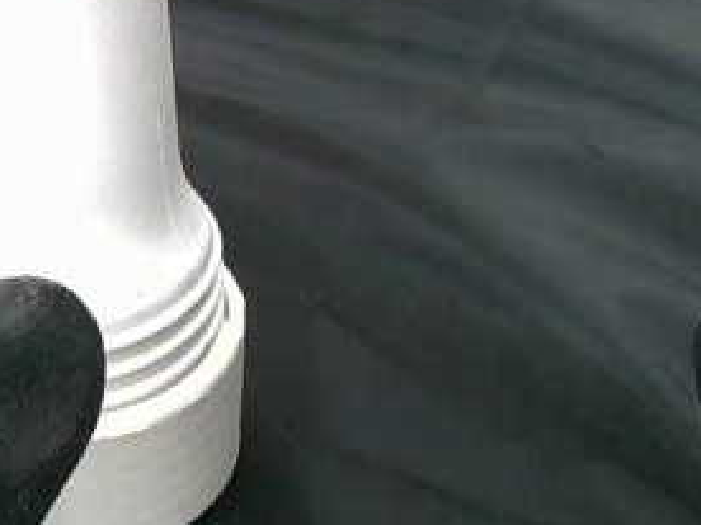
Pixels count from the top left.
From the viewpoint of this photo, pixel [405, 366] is 9.7 inches away.
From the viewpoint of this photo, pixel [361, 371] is 9.7 inches away.
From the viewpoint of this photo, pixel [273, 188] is 12.2 inches away.
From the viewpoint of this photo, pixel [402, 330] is 10.1 inches away.
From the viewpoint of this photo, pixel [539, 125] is 13.6 inches away.
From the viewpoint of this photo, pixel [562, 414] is 9.3 inches away.
